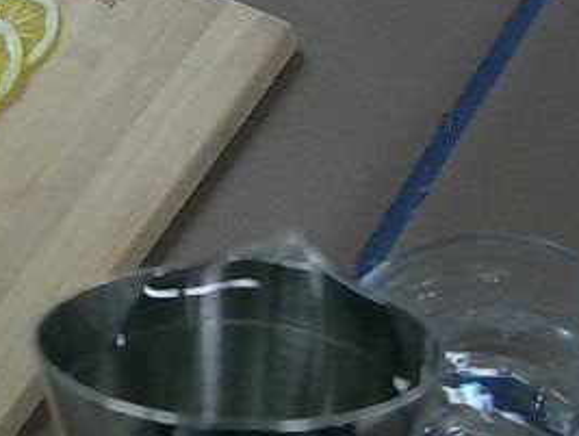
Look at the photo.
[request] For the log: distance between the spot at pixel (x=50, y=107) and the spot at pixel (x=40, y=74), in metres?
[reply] Roughly 0.021 m in a straight line.
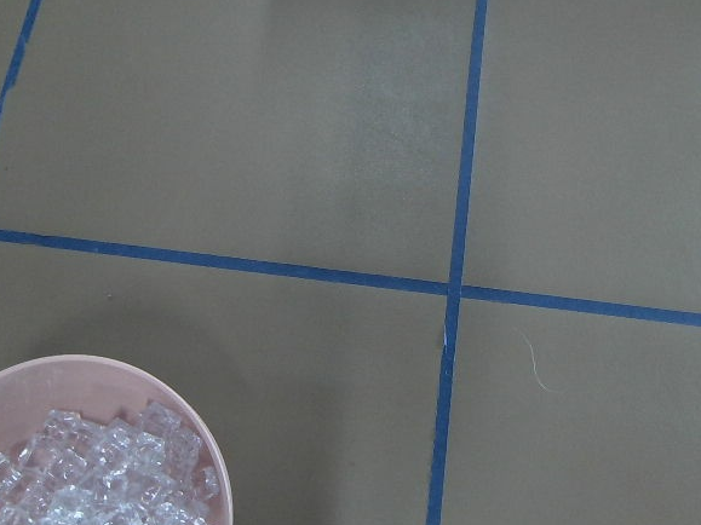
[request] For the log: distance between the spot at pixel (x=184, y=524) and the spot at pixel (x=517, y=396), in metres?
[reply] Roughly 0.253 m in a straight line.
